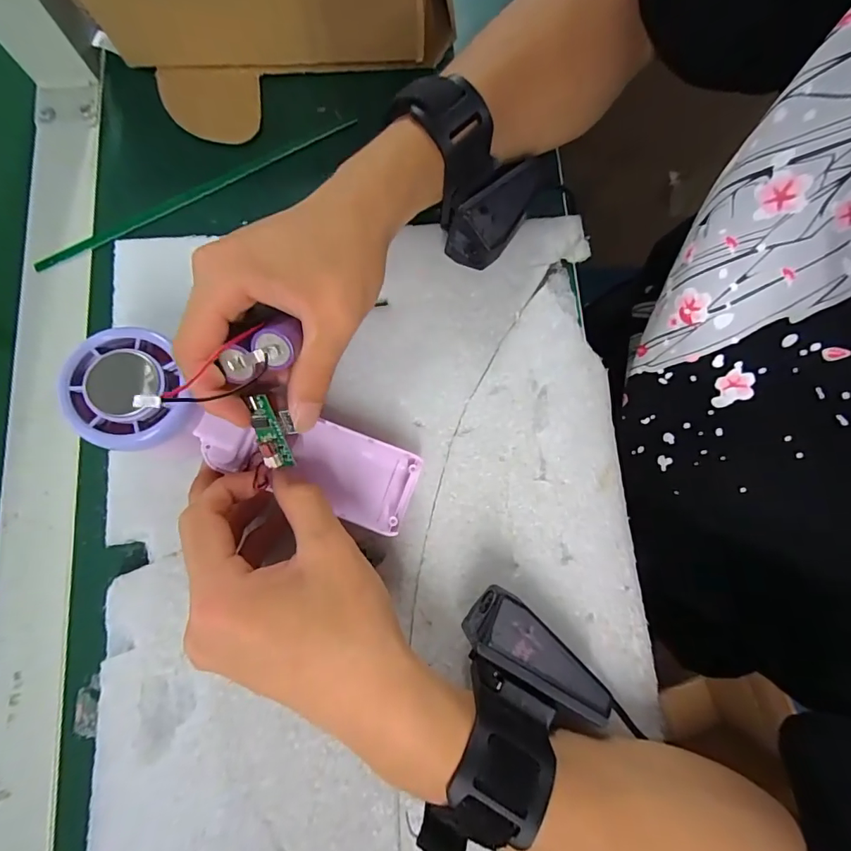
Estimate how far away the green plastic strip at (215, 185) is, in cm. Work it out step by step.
Edges: (34, 270), (356, 119)
Physical size ≈ 22.7 cm
Apparent size = √((356 − 34)² + (270 − 119)²) = 356 px
Focal length ≈ 450 px
Distance from the camera = focal length × physical size ÷ apparent size = 450 × 22.7 ÷ 356 = 28.7 cm
